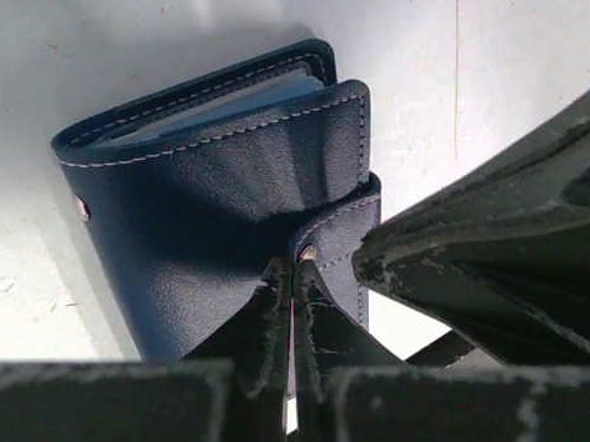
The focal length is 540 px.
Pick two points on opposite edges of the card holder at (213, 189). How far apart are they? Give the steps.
Physical size ~ 7.4 cm
Edge pixels: (103, 263), (367, 172)
Apparent size = sqrt((367 - 103)**2 + (263 - 172)**2) = 279 px
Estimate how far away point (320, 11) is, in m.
0.139
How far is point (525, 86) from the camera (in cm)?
19.1
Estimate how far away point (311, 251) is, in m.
0.151
